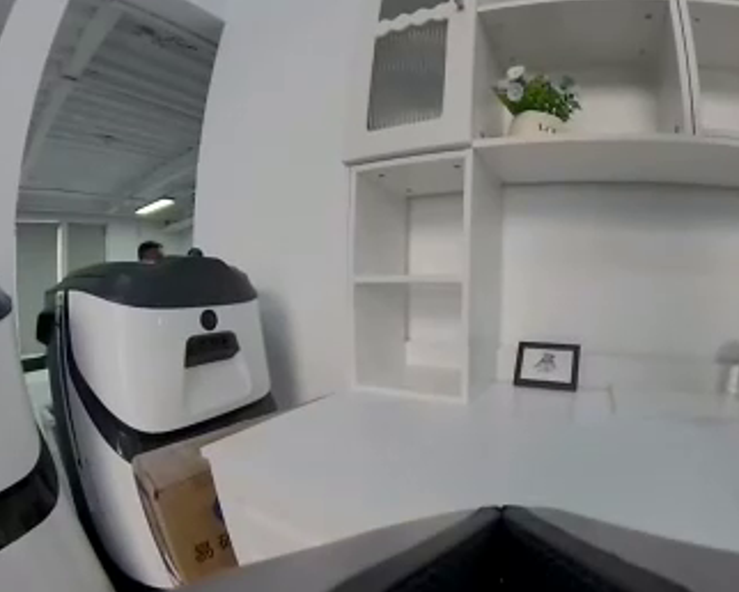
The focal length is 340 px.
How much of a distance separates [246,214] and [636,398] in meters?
1.438

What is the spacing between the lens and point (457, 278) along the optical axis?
63.9 centimetres

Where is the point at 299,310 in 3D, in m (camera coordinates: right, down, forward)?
(-0.238, 0.048, 1.238)

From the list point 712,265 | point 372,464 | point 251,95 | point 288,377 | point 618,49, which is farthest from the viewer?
point 251,95

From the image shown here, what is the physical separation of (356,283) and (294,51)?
3.555 feet

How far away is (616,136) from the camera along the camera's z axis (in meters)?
0.465

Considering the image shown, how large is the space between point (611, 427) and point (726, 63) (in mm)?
898

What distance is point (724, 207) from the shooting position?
1.647ft

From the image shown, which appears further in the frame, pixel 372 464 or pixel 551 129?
pixel 551 129

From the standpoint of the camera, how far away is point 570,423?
0.488 metres

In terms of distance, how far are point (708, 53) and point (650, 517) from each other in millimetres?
957

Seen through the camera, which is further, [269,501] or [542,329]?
[542,329]

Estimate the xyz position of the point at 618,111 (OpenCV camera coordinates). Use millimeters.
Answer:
(543, -470, 638)

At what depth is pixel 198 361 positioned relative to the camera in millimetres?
918

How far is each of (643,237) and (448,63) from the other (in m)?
0.571

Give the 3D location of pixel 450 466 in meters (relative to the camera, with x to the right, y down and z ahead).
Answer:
(0.094, 0.221, 0.409)

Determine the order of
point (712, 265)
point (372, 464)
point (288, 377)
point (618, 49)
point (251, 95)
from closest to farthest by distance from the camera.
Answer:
1. point (372, 464)
2. point (712, 265)
3. point (618, 49)
4. point (288, 377)
5. point (251, 95)

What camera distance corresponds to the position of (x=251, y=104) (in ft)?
4.698

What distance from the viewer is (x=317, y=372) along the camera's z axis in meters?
1.203

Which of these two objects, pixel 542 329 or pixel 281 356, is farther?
pixel 281 356

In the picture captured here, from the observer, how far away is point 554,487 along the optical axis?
1.043 ft

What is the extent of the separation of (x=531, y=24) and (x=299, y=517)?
3.234 ft

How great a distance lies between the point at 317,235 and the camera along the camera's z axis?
3.849ft
